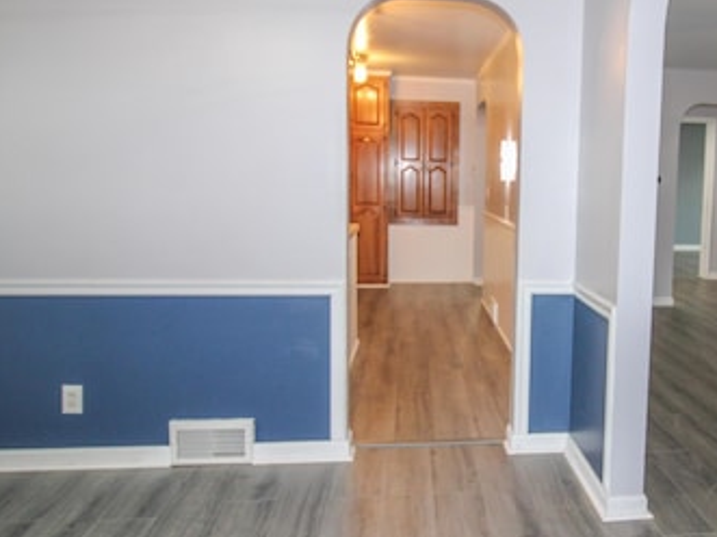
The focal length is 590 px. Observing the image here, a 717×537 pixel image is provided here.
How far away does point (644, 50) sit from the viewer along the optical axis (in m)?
2.03

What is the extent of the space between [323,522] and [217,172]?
1.56m

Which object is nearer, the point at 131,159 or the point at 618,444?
the point at 618,444

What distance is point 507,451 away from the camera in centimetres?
288

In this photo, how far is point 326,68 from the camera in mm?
2712

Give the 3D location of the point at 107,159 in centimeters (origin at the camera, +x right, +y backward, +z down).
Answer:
(-107, -284, -49)

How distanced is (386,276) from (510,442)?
14.9ft

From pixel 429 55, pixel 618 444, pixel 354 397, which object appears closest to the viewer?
pixel 618 444

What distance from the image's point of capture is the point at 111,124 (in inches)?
111

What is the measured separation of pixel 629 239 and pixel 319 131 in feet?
4.74

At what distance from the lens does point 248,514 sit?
8.23 feet

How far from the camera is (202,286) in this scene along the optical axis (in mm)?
2883

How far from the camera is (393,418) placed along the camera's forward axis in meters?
3.33

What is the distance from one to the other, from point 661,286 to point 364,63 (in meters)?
3.98

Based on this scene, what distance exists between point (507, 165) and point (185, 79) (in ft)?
9.32

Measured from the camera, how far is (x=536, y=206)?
2.76 metres

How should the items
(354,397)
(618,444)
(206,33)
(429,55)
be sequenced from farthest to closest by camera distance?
(429,55) > (354,397) > (206,33) > (618,444)

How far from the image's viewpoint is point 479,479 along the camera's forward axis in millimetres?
2634

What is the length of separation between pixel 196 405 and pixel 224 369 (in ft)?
0.70

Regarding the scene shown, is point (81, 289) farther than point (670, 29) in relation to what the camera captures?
No

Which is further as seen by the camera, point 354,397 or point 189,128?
point 354,397

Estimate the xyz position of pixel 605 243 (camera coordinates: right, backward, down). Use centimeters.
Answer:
(103, -232, -10)

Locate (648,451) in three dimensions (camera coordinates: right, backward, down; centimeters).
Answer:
(146, -279, 92)
